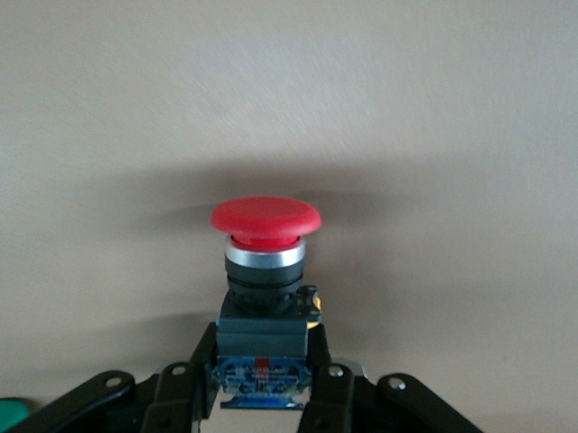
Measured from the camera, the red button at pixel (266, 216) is 12.2 cm away.
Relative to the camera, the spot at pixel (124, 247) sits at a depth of 15.8 cm.
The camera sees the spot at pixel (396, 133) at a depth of 14.8 cm.
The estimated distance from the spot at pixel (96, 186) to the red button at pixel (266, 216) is 8.4 cm.
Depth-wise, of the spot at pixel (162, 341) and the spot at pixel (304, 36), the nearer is the spot at pixel (304, 36).
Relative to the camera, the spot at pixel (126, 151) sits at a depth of 14.9 cm.
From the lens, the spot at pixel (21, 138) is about 14.7 cm away.
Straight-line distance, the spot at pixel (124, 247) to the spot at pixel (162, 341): 4.9 cm.
